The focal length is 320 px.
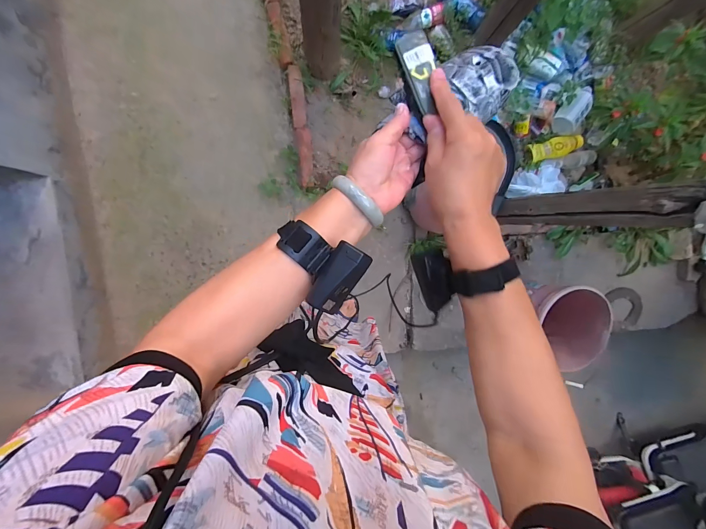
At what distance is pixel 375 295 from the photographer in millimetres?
1357

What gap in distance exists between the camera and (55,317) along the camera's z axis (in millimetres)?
1154

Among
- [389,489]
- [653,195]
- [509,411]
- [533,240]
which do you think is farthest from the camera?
[533,240]

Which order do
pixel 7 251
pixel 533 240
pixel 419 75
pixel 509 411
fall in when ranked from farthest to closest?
pixel 533 240
pixel 7 251
pixel 419 75
pixel 509 411

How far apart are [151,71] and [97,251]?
768 millimetres

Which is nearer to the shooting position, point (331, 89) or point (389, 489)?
point (389, 489)

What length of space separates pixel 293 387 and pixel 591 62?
186.7 centimetres

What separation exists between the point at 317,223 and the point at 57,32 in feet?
5.133

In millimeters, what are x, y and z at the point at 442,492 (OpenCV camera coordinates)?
(70, 178, 249)

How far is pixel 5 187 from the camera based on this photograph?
3.464 ft

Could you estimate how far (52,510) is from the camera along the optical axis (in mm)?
145

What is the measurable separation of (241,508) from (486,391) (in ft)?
0.790

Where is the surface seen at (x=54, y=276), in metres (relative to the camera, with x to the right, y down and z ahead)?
(-1.044, 0.041, 1.119)

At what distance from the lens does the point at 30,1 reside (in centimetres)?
106.0

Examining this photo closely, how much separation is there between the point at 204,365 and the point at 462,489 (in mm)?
238

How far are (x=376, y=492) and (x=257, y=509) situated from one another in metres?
0.084

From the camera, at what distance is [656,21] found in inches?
48.64

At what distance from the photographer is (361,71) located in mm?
1325

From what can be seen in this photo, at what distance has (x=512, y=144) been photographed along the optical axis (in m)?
1.372

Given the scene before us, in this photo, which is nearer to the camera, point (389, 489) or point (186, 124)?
point (389, 489)

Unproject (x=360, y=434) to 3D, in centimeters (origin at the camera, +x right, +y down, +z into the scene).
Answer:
(0.7, 14.5, 27.3)

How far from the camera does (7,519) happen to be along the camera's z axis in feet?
0.452

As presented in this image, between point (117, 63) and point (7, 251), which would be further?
point (117, 63)
